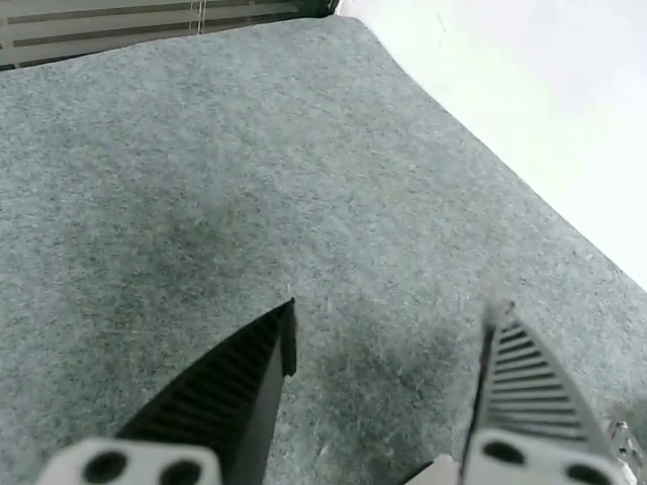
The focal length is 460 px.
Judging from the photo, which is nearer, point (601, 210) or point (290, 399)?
point (290, 399)

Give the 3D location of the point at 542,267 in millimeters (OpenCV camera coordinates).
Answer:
(205, 25, 430)

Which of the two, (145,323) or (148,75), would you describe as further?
(148,75)

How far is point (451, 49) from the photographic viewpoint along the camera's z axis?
490mm

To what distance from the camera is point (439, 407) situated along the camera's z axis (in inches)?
12.59

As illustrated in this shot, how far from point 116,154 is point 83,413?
0.640 feet

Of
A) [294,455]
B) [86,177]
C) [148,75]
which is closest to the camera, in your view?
[294,455]

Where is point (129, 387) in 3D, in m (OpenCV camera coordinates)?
(-0.115, 0.087, 0.271)

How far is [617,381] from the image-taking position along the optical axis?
0.379m

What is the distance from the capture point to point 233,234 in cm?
34.9

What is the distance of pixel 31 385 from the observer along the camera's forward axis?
256 mm

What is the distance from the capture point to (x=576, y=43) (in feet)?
1.326

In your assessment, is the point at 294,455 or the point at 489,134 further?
the point at 489,134

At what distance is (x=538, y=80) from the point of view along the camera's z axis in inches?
17.30

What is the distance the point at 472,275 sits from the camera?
1.310 ft

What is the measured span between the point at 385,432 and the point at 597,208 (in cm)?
31.6

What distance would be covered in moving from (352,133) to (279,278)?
186mm

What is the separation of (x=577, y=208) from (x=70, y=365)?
0.462 m

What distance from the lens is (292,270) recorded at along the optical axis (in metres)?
0.348

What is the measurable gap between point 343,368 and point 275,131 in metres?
0.225

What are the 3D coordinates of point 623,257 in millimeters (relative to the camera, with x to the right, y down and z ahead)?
(297, 16, 454)

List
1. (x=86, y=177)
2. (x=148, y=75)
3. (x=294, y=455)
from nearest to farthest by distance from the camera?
(x=294, y=455) < (x=86, y=177) < (x=148, y=75)

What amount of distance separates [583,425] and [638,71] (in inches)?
16.15
